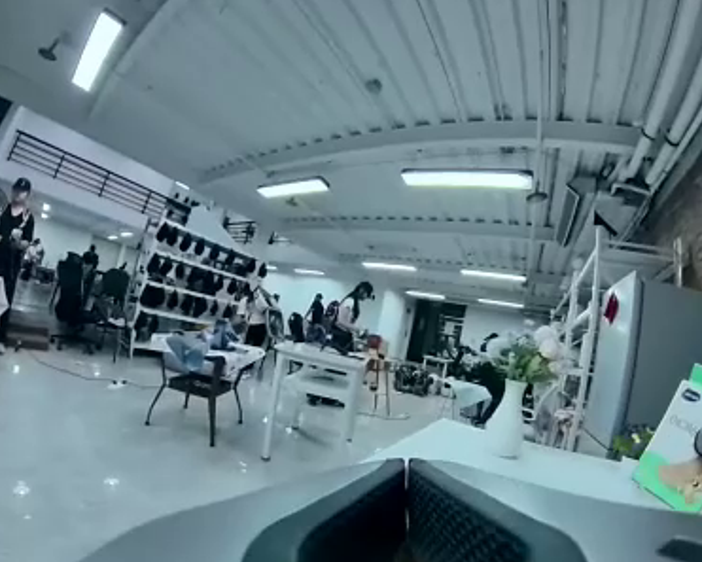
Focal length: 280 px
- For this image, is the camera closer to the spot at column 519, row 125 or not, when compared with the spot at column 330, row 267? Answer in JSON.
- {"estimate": true}
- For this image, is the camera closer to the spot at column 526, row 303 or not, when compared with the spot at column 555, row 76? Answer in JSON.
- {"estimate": false}
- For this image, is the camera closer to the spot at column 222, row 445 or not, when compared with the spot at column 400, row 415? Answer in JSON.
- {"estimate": true}
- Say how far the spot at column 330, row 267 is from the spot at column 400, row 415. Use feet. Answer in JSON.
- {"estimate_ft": 8.7}
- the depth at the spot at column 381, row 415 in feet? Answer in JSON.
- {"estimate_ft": 10.4}
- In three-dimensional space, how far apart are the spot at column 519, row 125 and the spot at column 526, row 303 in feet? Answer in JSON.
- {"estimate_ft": 9.5}
